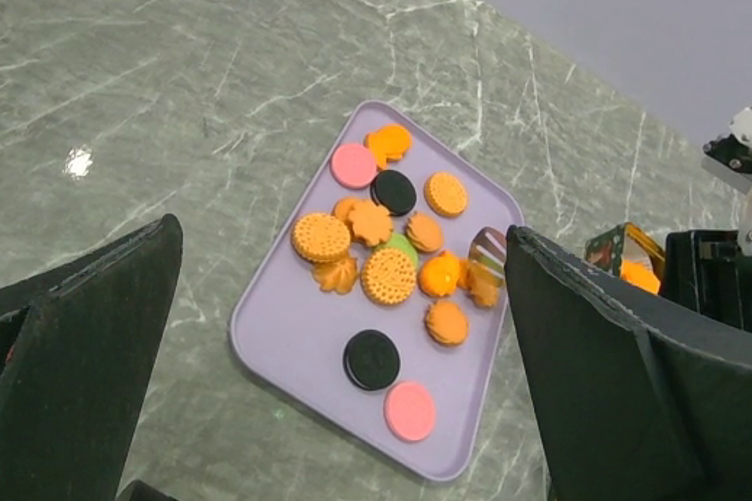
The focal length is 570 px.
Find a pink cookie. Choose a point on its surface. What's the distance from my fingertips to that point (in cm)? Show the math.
Where the fingertips would meet: pixel (341, 235), depth ≈ 14.9 cm
Pink cookie: pixel (352, 163), depth ≈ 53.4 cm
Ahead = object depth - fingertip depth = 53.4 - 14.9 = 38.5 cm
Right of the fingertips ≈ -0.5 cm
Down from the fingertips ≈ -2.2 cm
Straight-line distance = sqrt(ahead^2 + right^2 + down^2) = sqrt(38.5^2 + (-0.5)^2 + (-2.2)^2) = 38.6 cm
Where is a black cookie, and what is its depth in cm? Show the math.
Position in the image: (370, 353)
Opposite edges: (350, 340), (393, 382)
Apparent size = sqrt((393 - 350)^2 + (382 - 340)^2) = 60 px
Physical size ≈ 4.6 cm
Distance from the camera = focal length * physical size / apparent size = 570 * 4.6 / 60 = 43.7 cm
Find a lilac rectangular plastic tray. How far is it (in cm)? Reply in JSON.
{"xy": [293, 330], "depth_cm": 43.6}
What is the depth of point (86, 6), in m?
0.487
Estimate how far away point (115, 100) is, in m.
0.457
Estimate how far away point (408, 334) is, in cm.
48.3
